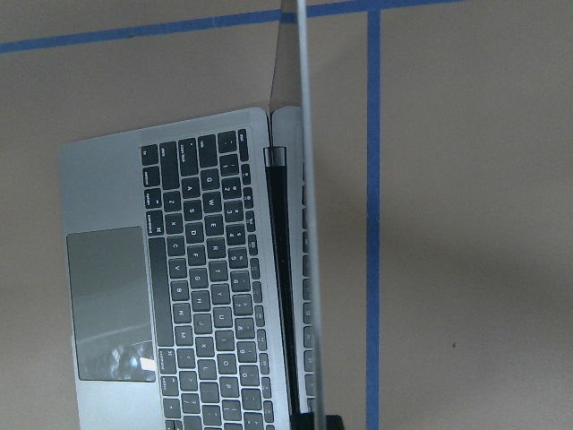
<question>Tell me the distance from the camera to the point at [6, 79]. (Unit: metres)</question>
<answer>0.420 m.</answer>
<question>Guess how far the point at [29, 221] is from the lens. (Unit: metres)</question>
<answer>0.411 m.</answer>
<question>The point at [69, 289]: how much farther than the point at [522, 98] in metres?</question>
<answer>0.090 m.</answer>
<question>How far is the point at [522, 98] from the point at [29, 221] in metres?</question>
<answer>0.451 m.</answer>
<question>How far is it from the point at [60, 198] over to the point at [17, 17] in metres?</question>
<answer>0.193 m.</answer>
<question>i need the depth for the point at [47, 413]
(Unit: metres)</question>
<answer>0.404 m.</answer>
